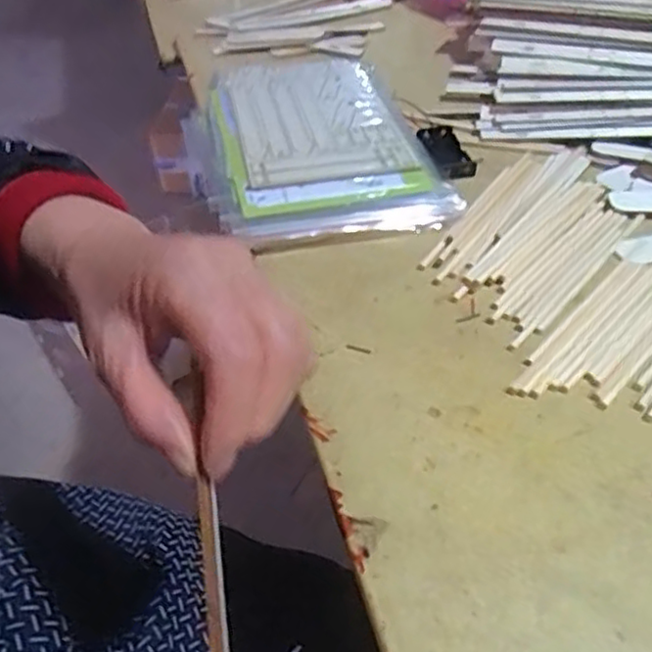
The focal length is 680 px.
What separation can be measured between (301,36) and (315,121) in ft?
0.772

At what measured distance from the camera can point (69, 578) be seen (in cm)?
42.3

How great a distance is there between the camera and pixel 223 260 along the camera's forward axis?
10.21 inches

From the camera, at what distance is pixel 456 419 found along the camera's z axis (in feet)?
1.195

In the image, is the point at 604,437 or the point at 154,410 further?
the point at 604,437

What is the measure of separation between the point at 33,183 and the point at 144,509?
292mm

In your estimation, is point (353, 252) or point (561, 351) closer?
point (561, 351)

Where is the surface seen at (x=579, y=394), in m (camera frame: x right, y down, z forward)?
(0.139, 0.037, 0.372)

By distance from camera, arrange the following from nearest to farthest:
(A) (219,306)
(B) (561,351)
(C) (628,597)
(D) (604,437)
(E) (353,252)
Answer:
1. (A) (219,306)
2. (C) (628,597)
3. (D) (604,437)
4. (B) (561,351)
5. (E) (353,252)

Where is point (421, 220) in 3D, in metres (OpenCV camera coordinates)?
(0.068, -0.075, 0.481)

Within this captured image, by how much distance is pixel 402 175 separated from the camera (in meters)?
0.500

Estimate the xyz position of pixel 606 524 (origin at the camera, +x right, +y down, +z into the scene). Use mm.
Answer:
(131, 93, 316)

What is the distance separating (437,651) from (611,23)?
58.0 centimetres

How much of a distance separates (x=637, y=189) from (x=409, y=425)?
28.4cm

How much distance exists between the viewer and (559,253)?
458 millimetres

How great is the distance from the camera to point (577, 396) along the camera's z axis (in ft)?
1.219

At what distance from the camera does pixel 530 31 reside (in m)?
0.642

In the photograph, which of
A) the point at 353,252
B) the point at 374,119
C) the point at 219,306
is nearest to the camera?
the point at 219,306

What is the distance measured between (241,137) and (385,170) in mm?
121

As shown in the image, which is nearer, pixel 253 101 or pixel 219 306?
pixel 219 306

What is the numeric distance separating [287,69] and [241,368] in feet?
1.609

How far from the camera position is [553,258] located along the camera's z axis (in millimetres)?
453

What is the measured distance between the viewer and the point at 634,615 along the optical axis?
285mm
